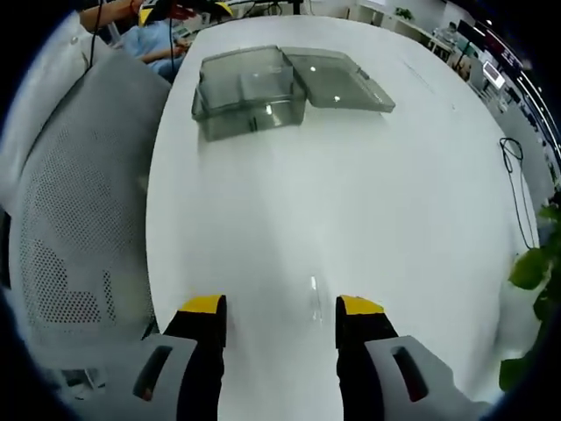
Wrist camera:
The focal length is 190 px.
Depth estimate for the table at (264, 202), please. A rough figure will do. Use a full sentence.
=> In camera coordinates, the table at (264, 202) has a depth of 162 mm.
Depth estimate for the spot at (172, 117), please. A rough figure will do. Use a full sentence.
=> In camera coordinates, the spot at (172, 117) has a depth of 206 mm.
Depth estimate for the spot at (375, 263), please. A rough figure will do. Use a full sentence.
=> In camera coordinates, the spot at (375, 263) has a depth of 143 mm.
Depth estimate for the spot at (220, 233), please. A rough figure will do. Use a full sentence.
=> In camera coordinates, the spot at (220, 233) has a depth of 154 mm.
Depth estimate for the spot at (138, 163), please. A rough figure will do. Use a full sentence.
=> In camera coordinates, the spot at (138, 163) has a depth of 183 mm.
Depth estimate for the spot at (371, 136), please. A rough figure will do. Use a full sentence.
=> In camera coordinates, the spot at (371, 136) has a depth of 188 mm.
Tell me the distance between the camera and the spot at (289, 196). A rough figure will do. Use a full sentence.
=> The z-distance from the camera to the spot at (289, 196) is 163 mm.
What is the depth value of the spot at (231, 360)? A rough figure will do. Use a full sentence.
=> From the lens, the spot at (231, 360) is about 119 mm away.
